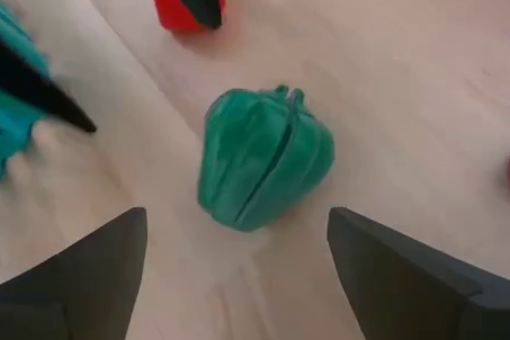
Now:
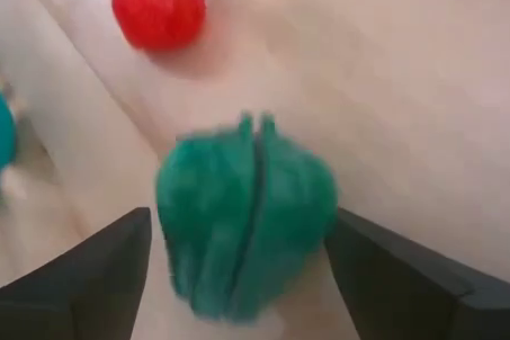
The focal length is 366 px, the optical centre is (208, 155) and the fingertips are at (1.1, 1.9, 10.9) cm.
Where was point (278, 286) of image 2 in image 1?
[278, 211]
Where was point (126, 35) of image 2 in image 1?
[161, 19]
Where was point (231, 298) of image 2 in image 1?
[241, 213]
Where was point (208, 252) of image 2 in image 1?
[235, 177]
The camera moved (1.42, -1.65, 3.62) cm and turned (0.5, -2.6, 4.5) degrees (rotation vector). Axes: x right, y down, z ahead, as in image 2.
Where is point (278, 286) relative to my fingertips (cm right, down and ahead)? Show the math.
In image 1: (278, 211)
Lens distortion: small
With the camera's turn undone = (278, 211) rotated by (-0.5, 2.6, -4.5) degrees = (300, 208)
Disparity in y = 208 − 286 = -78 px
Pixels from centre = 208 − 155 = 53 px
Depth = (focal length × move down − pixels from centre × move ahead) / disparity = (366 × (-1.65) − 53 × 3.62) / (-78) = (-603.9 − 191.86) / (-78) = -795.76 / (-78) = 10.2 cm
Right of the camera = (x − centre x) × depth / focal length = (278 − 208) × 10.2 / 366 = 2.0 cm
Down from the camera = (y − centre y) × depth / focal length = (286 − 155) × 10.2 / 366 = 3.7 cm
From the fingertips = (right, down, depth) − fingertips = (2.0, 3.7, 10.2) − (1.1, 1.9, 10.9) = (0.9, 1.8, -0.7) cm
If I closed now, would that point be between the fingertips? maybe
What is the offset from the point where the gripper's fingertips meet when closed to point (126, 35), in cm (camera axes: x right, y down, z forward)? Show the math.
In image 1: (161, 19)
Lens distortion: small
With the camera's turn undone = (161, 19) rotated by (-0.5, 2.6, -4.5) degrees = (168, 27)
Disparity in x = 168 − 126 = 42 px
Pixels from centre = 168 − 208 = -40 px
Depth = (focal length × move right − pixels from centre × move ahead) / disparity = (366 × 1.42 − (-40) × 3.62) / 42 = (519.72 − (-144.8)) / 42 = 664.52 / 42 = 15.8 cm
Right of the camera = (x − centre x) × depth / focal length = (126 − 208) × 15.8 / 366 = -3.5 cm
Down from the camera = (y − centre y) × depth / focal length = (35 − 155) × 15.8 / 366 = -5.2 cm
From the fingertips = (right, down, depth) − fingertips = (-3.5, -5.2, 15.8) − (1.1, 1.9, 10.9) = (-4.6, -7.1, 4.9) cm
If I closed now, would that point be between the fingertips? no
